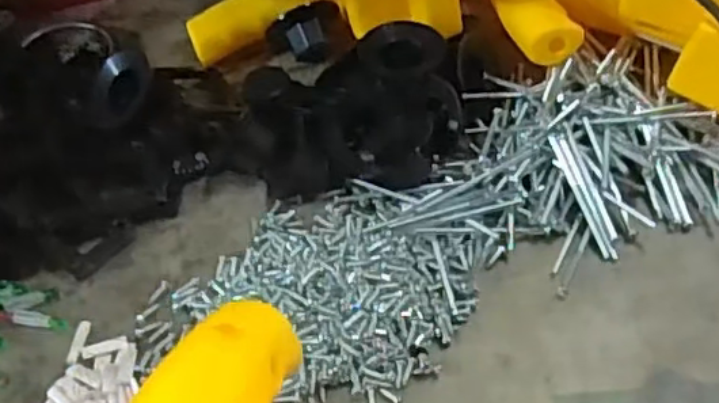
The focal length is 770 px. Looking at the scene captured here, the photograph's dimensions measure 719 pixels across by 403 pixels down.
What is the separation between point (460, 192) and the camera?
405 millimetres

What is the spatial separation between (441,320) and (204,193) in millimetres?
161

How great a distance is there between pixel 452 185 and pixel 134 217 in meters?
0.17

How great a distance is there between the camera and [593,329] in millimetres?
363

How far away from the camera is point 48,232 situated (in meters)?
0.41

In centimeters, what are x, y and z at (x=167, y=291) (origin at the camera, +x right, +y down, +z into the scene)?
(-9.8, 4.7, 39.7)

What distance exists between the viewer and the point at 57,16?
0.54 m

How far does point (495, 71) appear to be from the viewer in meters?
0.46

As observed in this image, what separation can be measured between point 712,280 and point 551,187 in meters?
0.09

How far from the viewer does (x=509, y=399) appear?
13.61 inches

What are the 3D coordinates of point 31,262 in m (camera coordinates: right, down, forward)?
(-0.174, 0.033, 0.417)

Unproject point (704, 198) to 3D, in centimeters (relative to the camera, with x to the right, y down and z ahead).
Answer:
(18.1, -0.1, 39.8)

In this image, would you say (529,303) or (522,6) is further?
(522,6)

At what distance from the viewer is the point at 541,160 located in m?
0.41

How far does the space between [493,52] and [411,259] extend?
155mm

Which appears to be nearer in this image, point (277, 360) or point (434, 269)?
point (277, 360)

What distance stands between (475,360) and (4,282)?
24.3cm

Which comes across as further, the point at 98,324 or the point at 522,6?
the point at 522,6

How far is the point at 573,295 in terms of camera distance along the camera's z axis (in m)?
0.38

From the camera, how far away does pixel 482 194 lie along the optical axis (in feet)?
1.32

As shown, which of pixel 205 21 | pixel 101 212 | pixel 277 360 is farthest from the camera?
pixel 205 21

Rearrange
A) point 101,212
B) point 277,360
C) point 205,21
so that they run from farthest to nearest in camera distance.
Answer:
point 205,21, point 101,212, point 277,360

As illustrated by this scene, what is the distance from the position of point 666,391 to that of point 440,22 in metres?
0.24
